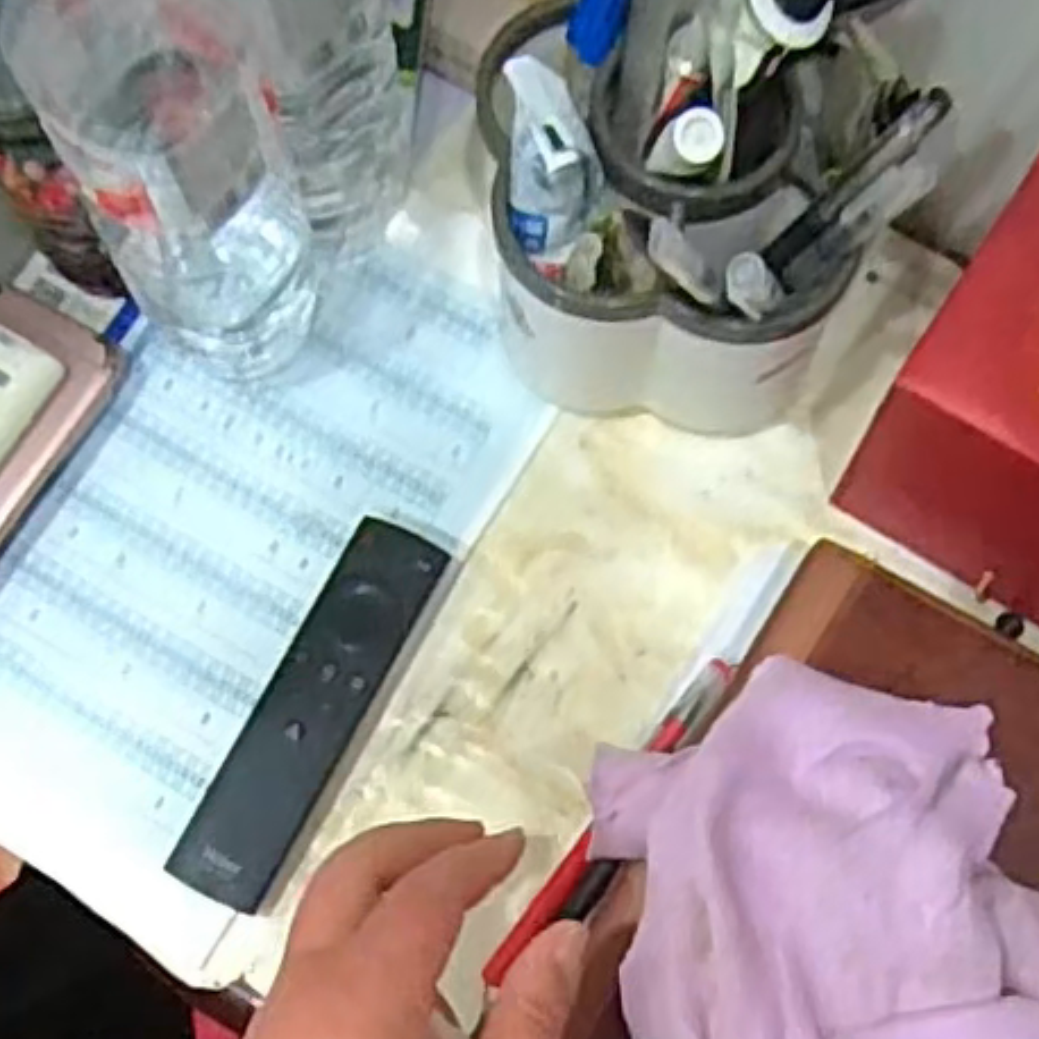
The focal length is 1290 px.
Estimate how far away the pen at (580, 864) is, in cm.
46.4
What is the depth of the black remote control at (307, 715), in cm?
47.7
